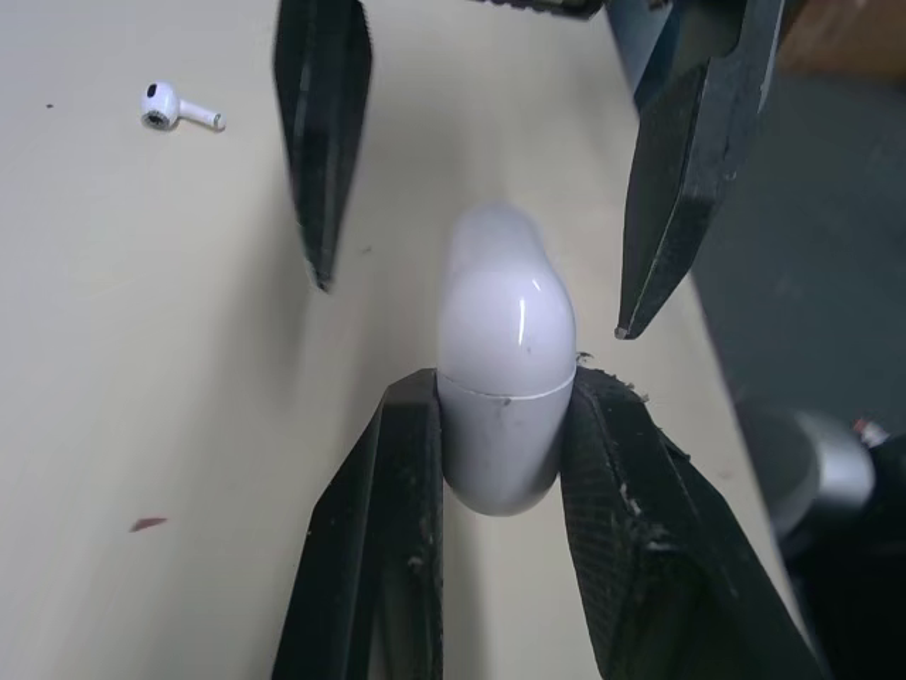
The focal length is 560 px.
the case at (506, 383)_width (cm)	1.9
length of the case at (506, 383) (cm)	5.0
